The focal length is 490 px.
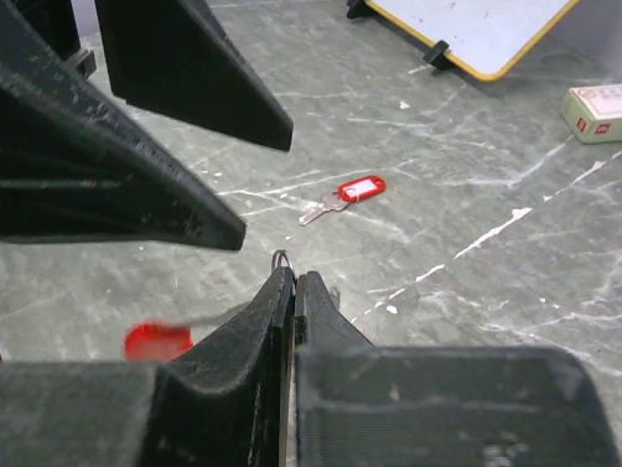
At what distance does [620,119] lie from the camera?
1.574 feet

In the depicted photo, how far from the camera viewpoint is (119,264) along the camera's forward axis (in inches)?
15.46

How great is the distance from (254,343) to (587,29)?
2.330ft

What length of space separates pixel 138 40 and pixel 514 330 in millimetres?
321

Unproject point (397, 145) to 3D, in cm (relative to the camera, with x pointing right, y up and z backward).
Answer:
(8.7, 8.9, -49.2)

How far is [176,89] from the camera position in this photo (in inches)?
7.46

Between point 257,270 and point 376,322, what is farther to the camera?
point 257,270

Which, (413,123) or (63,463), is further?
(413,123)

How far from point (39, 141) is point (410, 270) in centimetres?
31.3

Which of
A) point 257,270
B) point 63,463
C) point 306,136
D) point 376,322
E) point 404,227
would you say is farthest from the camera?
point 306,136

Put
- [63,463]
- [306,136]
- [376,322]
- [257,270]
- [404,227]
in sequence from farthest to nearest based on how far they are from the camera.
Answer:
[306,136] > [404,227] > [257,270] > [376,322] > [63,463]

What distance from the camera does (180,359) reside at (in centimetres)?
8.2

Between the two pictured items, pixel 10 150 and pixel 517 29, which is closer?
pixel 10 150

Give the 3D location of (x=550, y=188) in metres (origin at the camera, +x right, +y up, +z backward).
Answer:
(0.229, 0.043, -0.459)

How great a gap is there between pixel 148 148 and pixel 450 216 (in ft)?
1.14

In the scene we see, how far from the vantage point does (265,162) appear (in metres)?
0.47

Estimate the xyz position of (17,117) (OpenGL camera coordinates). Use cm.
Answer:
(-7.4, 2.9, -12.2)

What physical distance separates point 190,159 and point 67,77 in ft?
1.17

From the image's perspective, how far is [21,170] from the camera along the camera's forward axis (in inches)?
5.33

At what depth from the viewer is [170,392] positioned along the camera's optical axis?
36 mm

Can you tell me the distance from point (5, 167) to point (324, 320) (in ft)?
0.33

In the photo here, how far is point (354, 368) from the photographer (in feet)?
0.11

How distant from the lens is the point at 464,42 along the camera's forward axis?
21.64 inches
